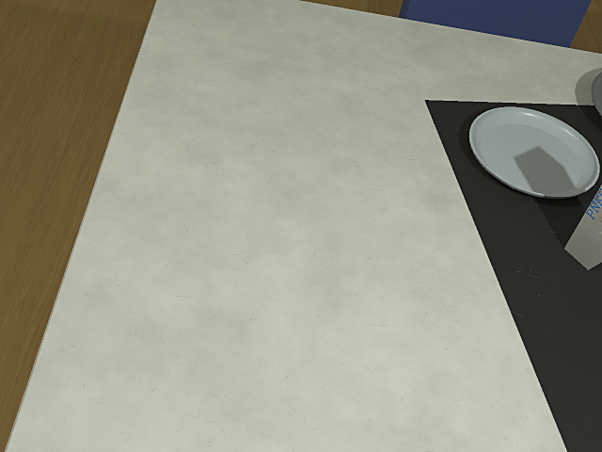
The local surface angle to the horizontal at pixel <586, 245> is 90 degrees.
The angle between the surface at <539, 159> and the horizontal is 0 degrees.
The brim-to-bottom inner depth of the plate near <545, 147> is 11 mm.
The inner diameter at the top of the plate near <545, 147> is 141 mm.
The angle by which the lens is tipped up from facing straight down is 44 degrees.
